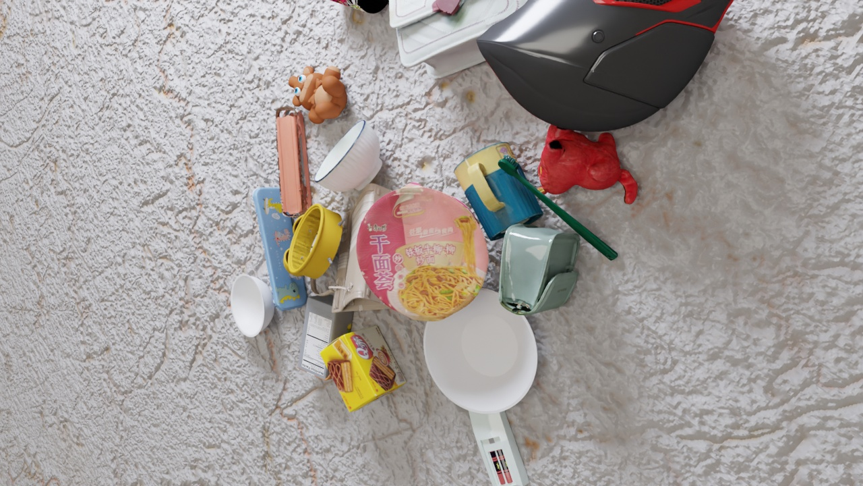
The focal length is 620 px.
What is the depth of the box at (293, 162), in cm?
103.7
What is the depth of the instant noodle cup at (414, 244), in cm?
83.1
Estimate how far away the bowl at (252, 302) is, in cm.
108.8
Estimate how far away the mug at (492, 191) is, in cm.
79.9
